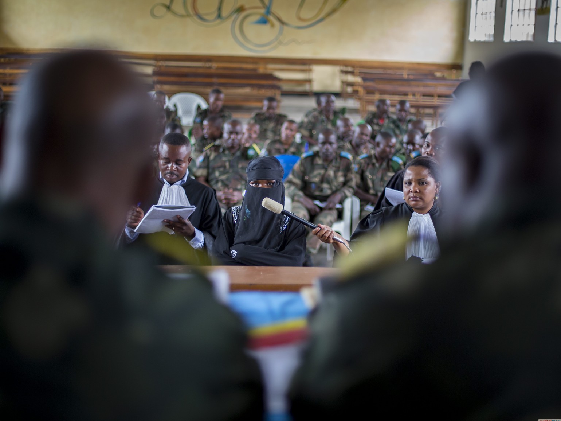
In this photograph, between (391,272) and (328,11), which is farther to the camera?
(328,11)

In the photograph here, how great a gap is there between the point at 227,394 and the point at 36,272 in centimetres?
38

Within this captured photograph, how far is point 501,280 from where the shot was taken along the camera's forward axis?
84 cm

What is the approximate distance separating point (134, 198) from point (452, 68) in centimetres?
1491

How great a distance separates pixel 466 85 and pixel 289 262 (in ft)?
8.08

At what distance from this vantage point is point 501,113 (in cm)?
89

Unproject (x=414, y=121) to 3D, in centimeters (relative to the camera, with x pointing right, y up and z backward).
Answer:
(196, 130, -769)

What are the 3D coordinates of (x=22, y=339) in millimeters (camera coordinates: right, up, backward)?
(-419, -209, -853)

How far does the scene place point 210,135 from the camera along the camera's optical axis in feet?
22.8

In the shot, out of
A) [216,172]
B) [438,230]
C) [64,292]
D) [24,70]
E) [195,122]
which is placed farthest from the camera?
[24,70]

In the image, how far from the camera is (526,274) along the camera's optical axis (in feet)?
2.78

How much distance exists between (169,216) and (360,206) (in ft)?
11.6

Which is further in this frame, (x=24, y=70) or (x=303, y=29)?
(x=303, y=29)

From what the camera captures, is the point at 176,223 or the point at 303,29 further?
the point at 303,29

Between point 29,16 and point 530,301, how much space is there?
606 inches

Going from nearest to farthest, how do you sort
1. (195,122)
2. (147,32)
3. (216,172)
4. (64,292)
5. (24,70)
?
1. (64,292)
2. (216,172)
3. (195,122)
4. (24,70)
5. (147,32)

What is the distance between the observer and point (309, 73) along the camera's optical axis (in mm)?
14189

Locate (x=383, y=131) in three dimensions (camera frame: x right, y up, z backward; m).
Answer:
(1.26, 0.97, -6.41)

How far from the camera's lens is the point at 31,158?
868 millimetres

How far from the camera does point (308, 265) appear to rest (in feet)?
15.6

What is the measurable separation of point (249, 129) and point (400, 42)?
29.8 feet

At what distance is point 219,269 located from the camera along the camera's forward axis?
2.31 m

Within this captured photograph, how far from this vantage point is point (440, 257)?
0.87 meters
